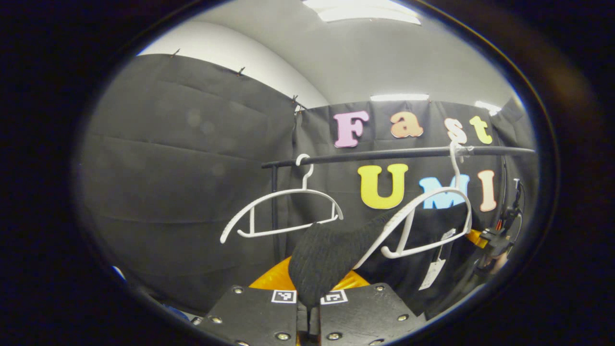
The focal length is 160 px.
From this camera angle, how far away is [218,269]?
601mm

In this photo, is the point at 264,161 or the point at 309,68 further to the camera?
the point at 309,68

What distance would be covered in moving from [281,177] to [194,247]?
863mm

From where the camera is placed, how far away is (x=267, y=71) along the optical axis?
152.2 cm

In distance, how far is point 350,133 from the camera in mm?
1095

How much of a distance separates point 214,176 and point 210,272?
63.5 centimetres

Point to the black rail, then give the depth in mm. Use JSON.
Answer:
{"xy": [385, 154], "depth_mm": 259}

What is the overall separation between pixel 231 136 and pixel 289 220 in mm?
824

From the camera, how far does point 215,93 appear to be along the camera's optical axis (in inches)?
29.09

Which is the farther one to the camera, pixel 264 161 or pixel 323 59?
pixel 323 59

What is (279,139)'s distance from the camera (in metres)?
1.270

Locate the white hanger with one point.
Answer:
(422, 226)

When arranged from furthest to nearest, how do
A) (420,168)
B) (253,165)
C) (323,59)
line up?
(323,59) → (253,165) → (420,168)

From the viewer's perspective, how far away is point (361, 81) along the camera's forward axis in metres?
2.392

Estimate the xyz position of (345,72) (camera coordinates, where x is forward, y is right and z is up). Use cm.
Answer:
(219.9, 72.3, 214.0)

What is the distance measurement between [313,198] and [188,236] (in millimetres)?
858

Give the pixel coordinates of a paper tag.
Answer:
[432,274]

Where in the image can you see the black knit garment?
(327, 255)

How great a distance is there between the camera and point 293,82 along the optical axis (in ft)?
6.824

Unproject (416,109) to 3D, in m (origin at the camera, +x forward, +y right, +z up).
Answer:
(0.793, 0.778, 0.515)

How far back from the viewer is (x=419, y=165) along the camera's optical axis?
0.740m
